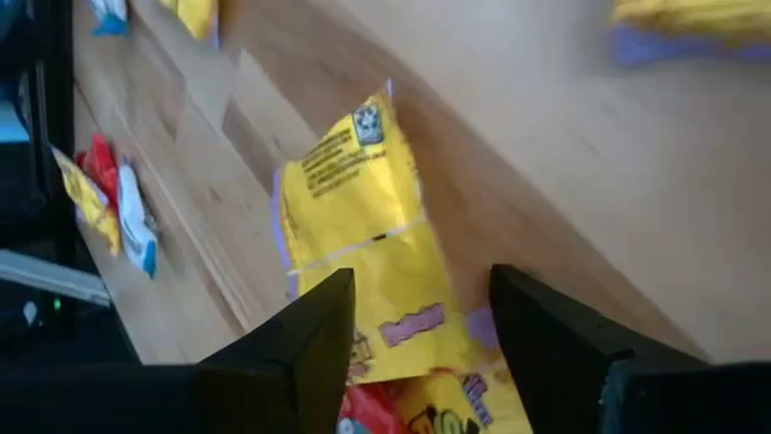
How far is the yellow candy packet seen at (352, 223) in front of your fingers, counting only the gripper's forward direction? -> 1.7cm
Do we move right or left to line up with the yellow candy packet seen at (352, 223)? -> left
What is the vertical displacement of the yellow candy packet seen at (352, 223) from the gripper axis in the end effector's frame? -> 1.1cm up
